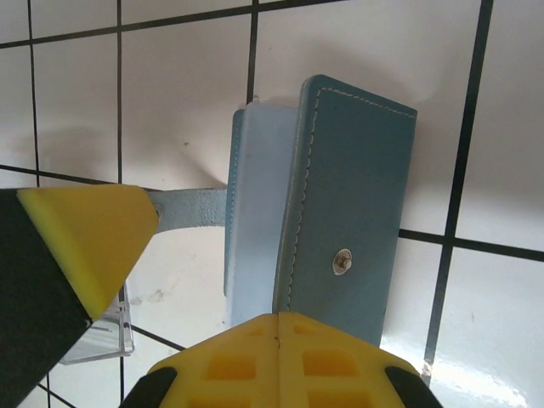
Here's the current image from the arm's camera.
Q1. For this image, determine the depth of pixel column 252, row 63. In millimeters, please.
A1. Looks like 169mm.

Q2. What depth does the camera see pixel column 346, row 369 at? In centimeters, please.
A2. 7.0cm or so.

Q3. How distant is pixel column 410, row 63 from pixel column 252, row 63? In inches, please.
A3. They're about 3.0in apart.

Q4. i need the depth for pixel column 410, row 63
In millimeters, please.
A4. Looks like 136mm.

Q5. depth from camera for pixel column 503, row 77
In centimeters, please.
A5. Estimated at 12.2cm.

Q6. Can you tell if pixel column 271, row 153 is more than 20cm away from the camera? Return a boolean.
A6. False

